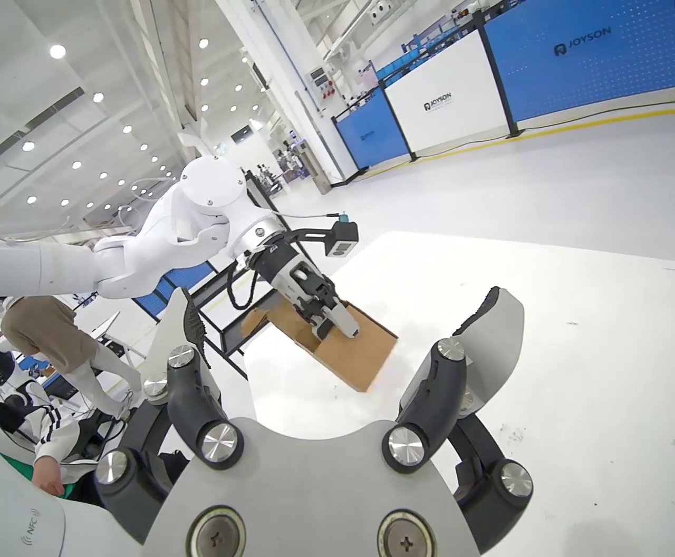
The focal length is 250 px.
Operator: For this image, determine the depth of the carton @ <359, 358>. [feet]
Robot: 1.2 ft
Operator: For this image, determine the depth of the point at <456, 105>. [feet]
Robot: 8.7 ft
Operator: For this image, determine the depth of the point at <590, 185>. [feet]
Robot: 4.2 ft
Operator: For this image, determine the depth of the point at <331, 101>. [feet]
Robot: 12.9 ft
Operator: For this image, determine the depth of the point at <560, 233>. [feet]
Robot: 3.9 ft
